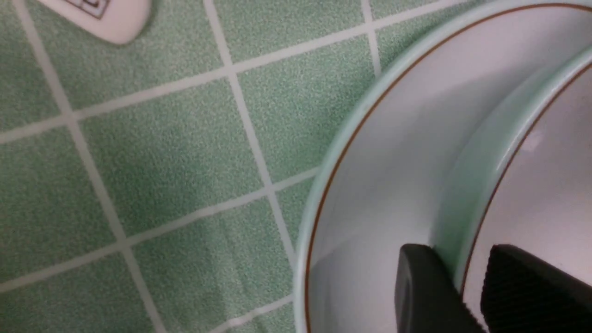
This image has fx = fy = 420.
Tell me: the printed spoon handle at pixel (107, 16) or the spot at pixel (426, 125), which is nearer the camera? Tell me briefly.
Going with the printed spoon handle at pixel (107, 16).
camera to the spot at pixel (515, 27) distance pls
Use centimeters. Tell me briefly.
Depth: 13.5 centimetres.
When you look at this photo, can you tell me which of the two, the plate at pixel (393, 139) or the spot at pixel (551, 279), is positioned farther away from the camera that took it? Tell me briefly.
The plate at pixel (393, 139) is further.
Quick one: the spot at pixel (560, 138) nearer the lens than the spot at pixel (60, 274)? (Y/N)
N.
Camera-to-spot at pixel (565, 163) range? Use centimeters. Tell me briefly.
Approximately 15.0 centimetres.
